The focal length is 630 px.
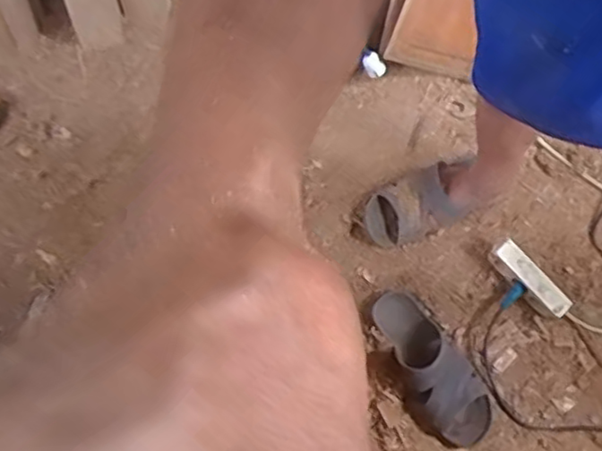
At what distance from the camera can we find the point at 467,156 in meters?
1.184

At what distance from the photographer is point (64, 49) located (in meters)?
1.277

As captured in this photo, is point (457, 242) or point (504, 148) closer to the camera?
point (504, 148)

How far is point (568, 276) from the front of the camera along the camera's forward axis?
1.110 meters

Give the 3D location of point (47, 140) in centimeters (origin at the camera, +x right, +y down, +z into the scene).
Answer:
(-49.9, -16.7, 125.9)

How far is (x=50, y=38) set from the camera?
127.1 cm

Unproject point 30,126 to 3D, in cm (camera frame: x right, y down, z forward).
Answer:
(-53.2, -19.5, 125.3)

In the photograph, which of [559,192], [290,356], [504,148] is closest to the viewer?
[290,356]

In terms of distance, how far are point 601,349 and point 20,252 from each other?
1.059 metres

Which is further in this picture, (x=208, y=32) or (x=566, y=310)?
(x=566, y=310)

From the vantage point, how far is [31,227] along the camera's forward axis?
47.13 inches

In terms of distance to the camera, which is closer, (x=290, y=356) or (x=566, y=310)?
(x=290, y=356)

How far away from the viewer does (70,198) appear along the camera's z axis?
1.229 m

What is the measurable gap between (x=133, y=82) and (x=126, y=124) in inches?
3.82

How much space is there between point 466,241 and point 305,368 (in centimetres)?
108.4

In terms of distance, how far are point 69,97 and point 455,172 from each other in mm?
773

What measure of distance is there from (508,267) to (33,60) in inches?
39.62

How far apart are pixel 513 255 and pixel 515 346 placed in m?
0.158

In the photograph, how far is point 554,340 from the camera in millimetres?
1072

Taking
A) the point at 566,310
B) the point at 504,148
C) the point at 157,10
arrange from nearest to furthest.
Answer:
1. the point at 504,148
2. the point at 566,310
3. the point at 157,10

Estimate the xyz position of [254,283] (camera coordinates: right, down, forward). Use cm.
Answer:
(-0.8, 1.0, 11.1)

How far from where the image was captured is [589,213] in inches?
45.29

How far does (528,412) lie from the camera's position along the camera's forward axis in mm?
1034
